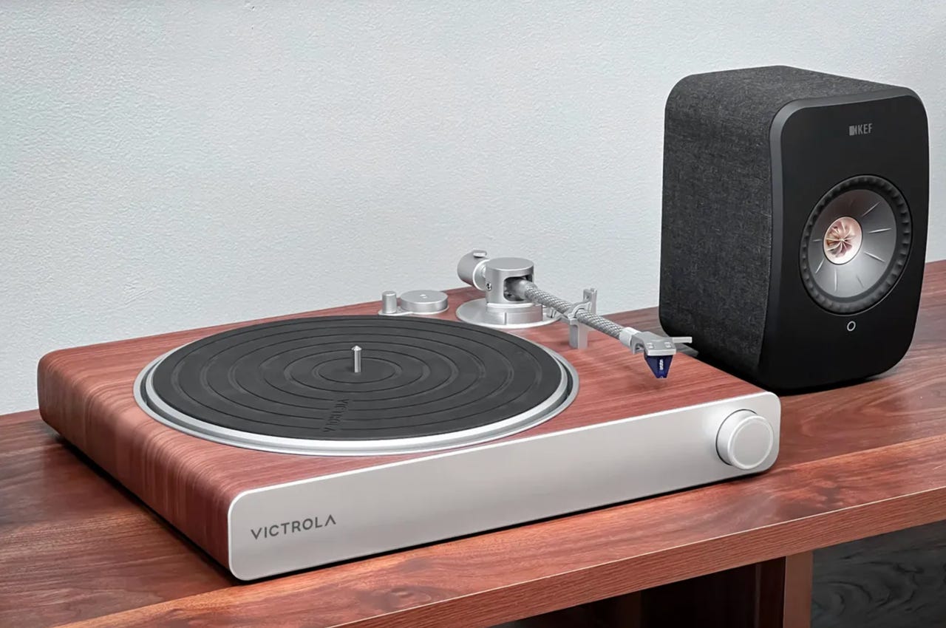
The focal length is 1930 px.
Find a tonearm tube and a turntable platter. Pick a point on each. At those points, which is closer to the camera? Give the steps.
Tonearm tube: pixel (548, 306), depth ≈ 146.1 cm
Turntable platter: pixel (347, 395), depth ≈ 130.4 cm
Compare the depths: 130.4 < 146.1
Closer: turntable platter
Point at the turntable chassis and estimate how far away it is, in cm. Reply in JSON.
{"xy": [396, 489], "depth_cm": 120.1}
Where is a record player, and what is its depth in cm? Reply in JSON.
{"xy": [402, 421], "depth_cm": 125.5}
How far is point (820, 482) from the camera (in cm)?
133.7
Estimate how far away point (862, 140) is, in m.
1.444
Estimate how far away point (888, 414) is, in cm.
145.4
